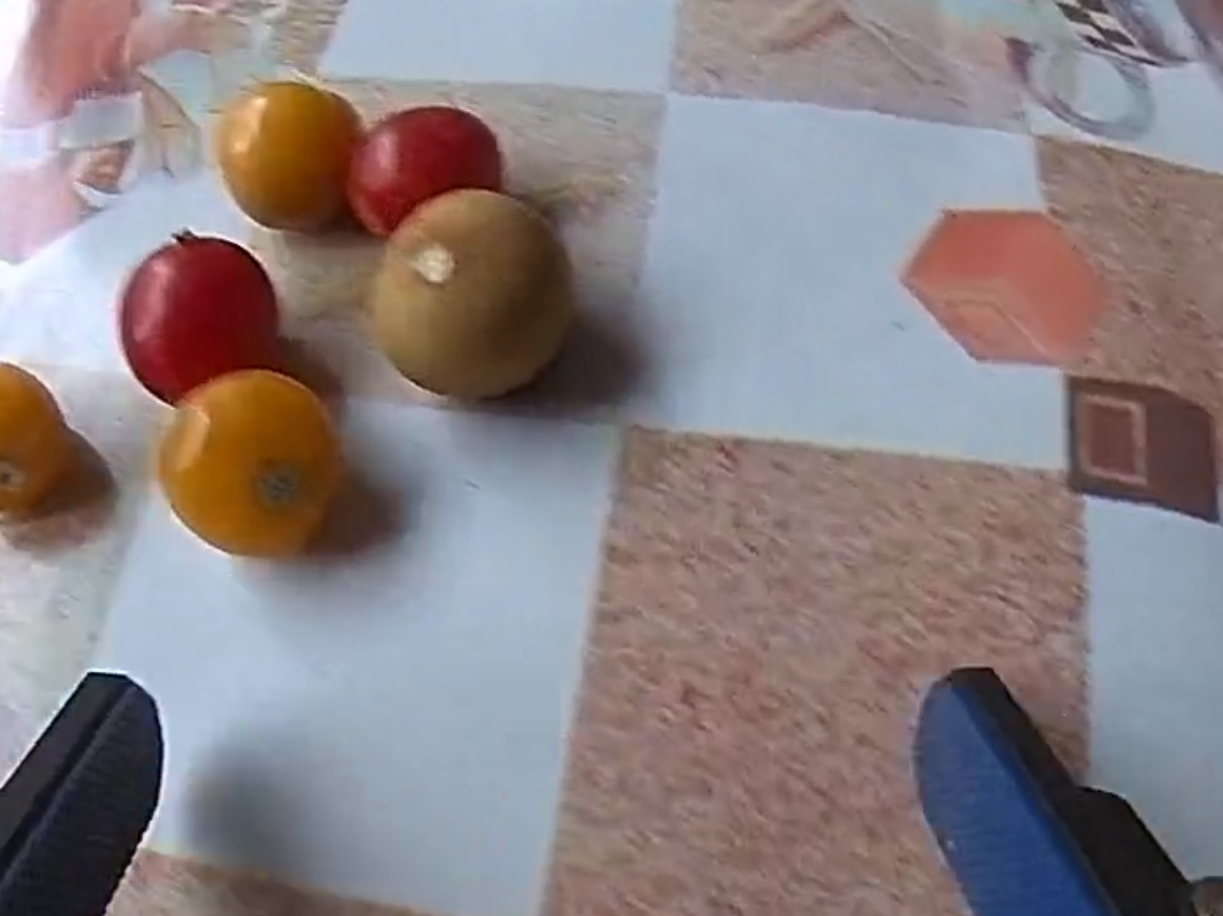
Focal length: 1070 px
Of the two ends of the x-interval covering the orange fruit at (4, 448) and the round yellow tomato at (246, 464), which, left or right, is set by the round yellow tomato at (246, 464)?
right
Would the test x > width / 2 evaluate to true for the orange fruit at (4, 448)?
no
